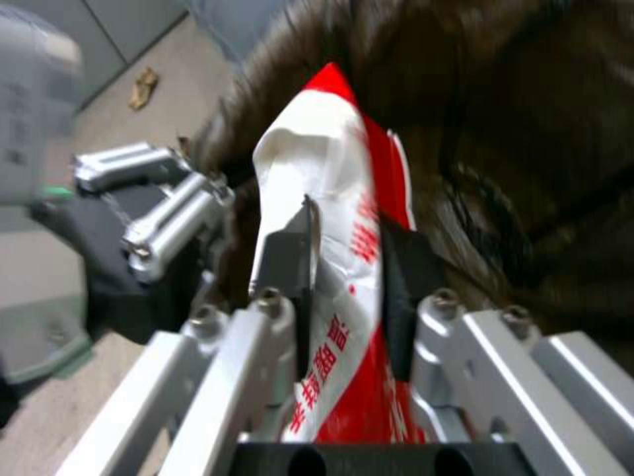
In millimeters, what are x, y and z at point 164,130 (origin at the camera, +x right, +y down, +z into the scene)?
(-570, -296, 1183)

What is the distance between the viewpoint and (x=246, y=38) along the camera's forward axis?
1.789ft

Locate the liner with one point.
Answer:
[502,133]

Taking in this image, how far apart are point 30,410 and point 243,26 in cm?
83.8

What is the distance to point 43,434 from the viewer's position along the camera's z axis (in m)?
0.724

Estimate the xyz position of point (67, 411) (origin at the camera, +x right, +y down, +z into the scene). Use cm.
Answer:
(-57.0, 29.1, 72.6)

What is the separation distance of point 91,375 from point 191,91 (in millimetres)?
823

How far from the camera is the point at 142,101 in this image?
1350 mm

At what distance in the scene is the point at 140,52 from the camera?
166.6 centimetres

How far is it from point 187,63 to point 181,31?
0.323 m

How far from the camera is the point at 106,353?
0.760m

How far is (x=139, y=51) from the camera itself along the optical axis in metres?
1.662

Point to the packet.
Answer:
[330,178]

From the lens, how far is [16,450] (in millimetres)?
734

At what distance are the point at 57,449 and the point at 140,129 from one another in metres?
0.887

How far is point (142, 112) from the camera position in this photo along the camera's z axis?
1340mm
